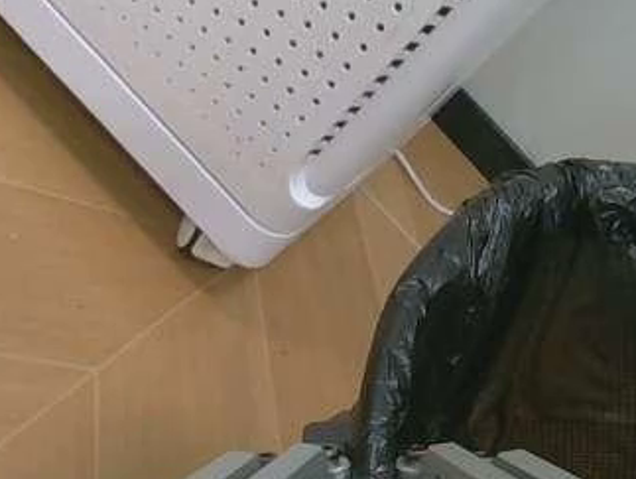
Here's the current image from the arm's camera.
Measured in 3D, the distance from the spot at pixel (154, 353) to the spot at pixel (430, 221) is 419 millimeters.
In camera coordinates, the spot at pixel (48, 381) has a depth of 495 millimeters.
Looking through the camera, the spot at pixel (430, 221) is about 882 millimeters away.
Looking through the camera, the spot at pixel (627, 219) is about 249 millimeters away.
